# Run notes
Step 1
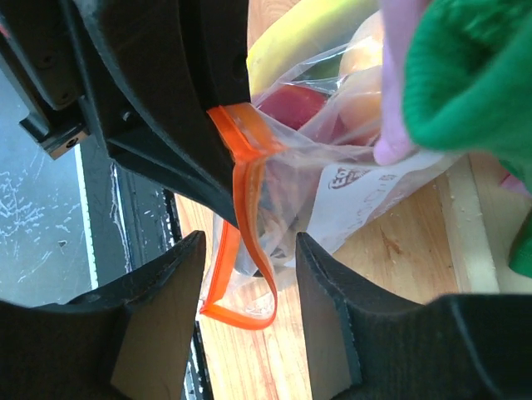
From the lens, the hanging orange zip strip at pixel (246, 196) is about 11 centimetres away.
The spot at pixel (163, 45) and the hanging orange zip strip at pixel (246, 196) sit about 5 centimetres from each other.
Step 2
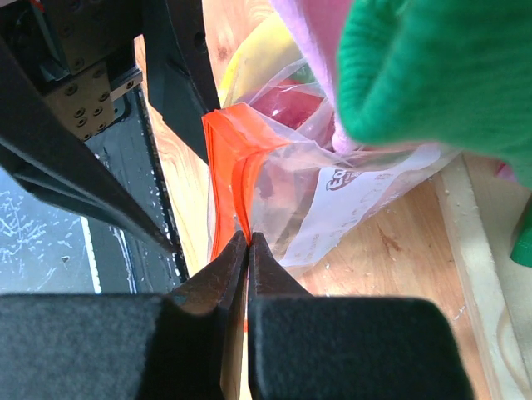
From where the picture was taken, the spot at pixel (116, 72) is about 17 centimetres away.
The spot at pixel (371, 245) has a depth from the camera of 27 centimetres.
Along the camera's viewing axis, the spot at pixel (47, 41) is 12 centimetres out.
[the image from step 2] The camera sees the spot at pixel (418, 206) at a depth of 26 centimetres.
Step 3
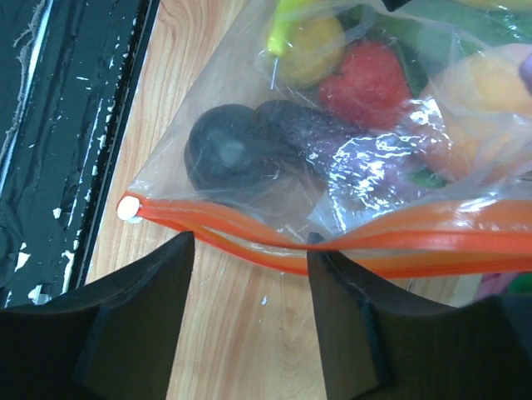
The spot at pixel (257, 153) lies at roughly 18 centimetres from the camera.
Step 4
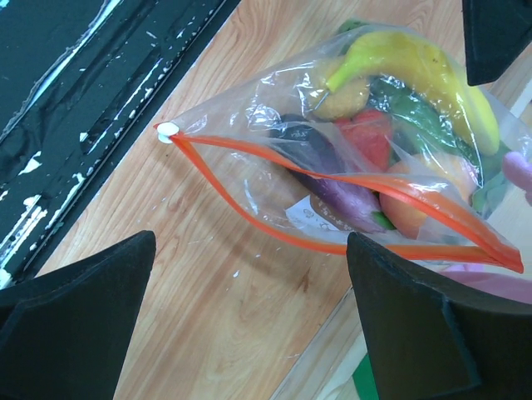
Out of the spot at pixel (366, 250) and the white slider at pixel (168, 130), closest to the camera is the spot at pixel (366, 250).
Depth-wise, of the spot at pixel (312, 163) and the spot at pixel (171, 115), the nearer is the spot at pixel (312, 163).
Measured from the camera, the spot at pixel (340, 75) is 25 centimetres away.
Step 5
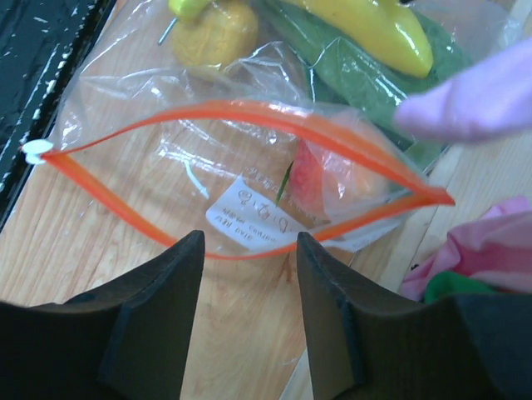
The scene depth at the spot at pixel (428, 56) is 20 centimetres.
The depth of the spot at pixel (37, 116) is 24 centimetres.
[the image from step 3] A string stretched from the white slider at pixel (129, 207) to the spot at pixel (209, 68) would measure 13 centimetres.
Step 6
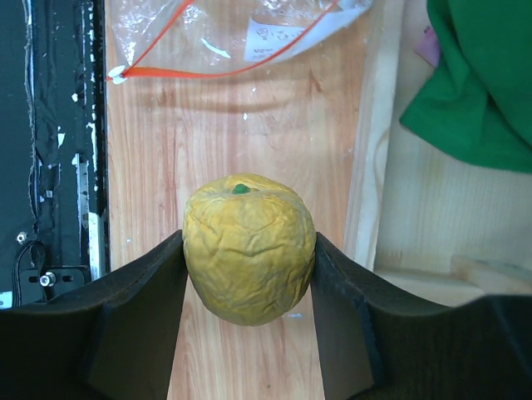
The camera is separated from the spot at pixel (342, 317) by 9 centimetres.
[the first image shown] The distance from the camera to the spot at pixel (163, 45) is 8 centimetres.
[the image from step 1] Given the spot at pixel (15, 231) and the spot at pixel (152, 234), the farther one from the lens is the spot at pixel (15, 231).
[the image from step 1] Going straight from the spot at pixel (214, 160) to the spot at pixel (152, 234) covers 28 centimetres.
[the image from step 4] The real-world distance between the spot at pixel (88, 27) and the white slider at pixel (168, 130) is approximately 11 centimetres.
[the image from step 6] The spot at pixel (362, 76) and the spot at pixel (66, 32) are 30 centimetres apart.
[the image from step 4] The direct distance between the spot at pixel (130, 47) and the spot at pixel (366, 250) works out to 26 centimetres.
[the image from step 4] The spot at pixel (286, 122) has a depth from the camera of 24 centimetres.
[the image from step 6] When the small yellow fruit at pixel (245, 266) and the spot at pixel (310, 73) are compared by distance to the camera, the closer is the small yellow fruit at pixel (245, 266).
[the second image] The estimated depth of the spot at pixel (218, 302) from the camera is 7 centimetres.
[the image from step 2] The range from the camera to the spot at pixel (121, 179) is 40 centimetres.
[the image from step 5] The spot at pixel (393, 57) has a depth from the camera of 20 centimetres.
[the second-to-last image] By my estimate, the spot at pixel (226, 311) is 25 centimetres from the camera.
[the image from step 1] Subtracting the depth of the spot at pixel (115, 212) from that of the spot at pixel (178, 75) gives -31 centimetres.
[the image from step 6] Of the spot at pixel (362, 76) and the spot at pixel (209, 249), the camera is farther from the spot at pixel (362, 76).
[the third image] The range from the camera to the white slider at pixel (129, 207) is 19 centimetres.
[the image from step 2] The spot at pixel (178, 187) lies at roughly 36 centimetres from the camera.
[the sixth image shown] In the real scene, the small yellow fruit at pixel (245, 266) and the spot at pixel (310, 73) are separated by 24 centimetres, point to point.
